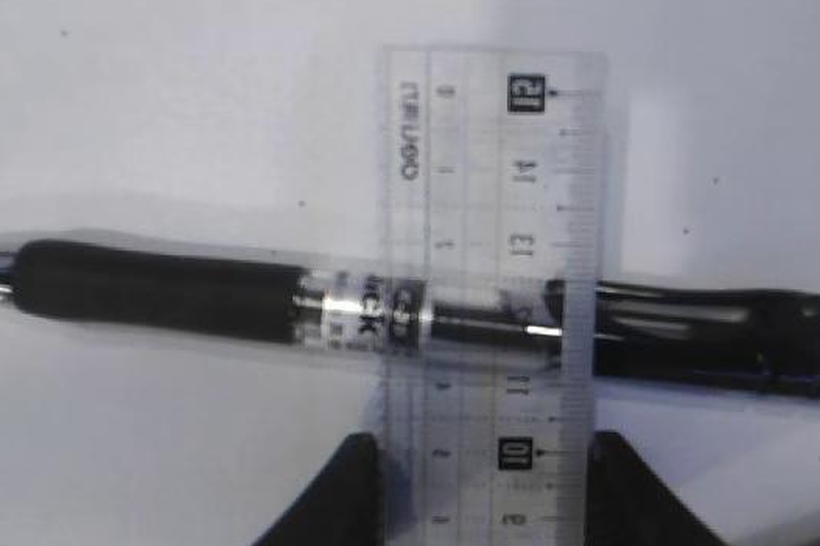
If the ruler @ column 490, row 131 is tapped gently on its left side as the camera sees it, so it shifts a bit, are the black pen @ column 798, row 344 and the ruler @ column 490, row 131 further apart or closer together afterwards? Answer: Closer together.
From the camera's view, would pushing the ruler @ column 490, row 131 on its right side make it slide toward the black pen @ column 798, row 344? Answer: No.
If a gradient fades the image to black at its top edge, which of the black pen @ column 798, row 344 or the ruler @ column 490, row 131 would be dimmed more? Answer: The ruler.
